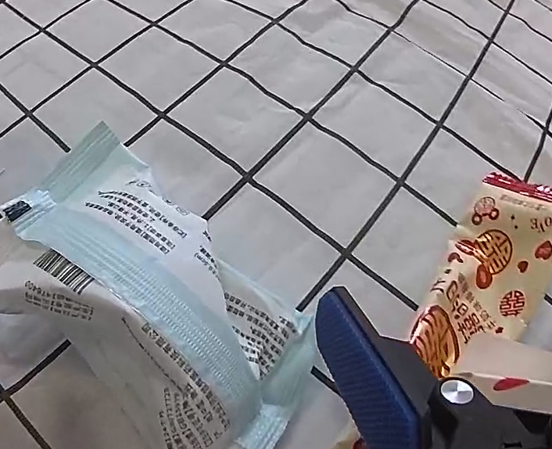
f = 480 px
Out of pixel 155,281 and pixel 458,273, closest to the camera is pixel 155,281.
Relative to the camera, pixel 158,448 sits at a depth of 12 centimetres.
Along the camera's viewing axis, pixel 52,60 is 20 centimetres out.
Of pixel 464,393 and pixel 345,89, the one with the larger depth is pixel 345,89.
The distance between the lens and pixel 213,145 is 19 centimetres.
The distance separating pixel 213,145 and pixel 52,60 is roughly 10 centimetres.
